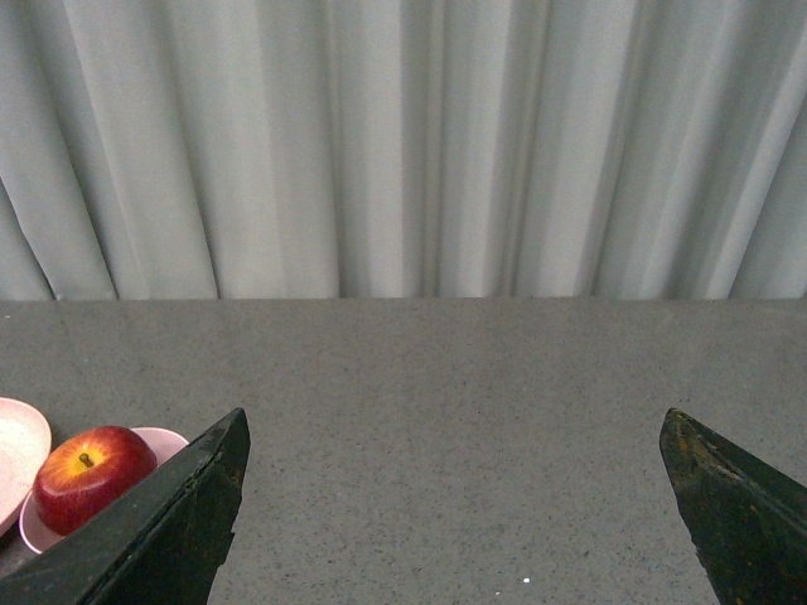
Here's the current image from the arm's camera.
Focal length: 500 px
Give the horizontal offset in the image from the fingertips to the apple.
Best guess: 22.9 centimeters left.
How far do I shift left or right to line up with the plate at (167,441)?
21.5 centimeters left, more or less.
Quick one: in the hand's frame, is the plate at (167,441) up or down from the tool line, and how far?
It's 24.9 centimeters down.
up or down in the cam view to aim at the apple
Down, toward the apple.
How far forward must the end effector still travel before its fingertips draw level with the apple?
17.9 centimeters more.
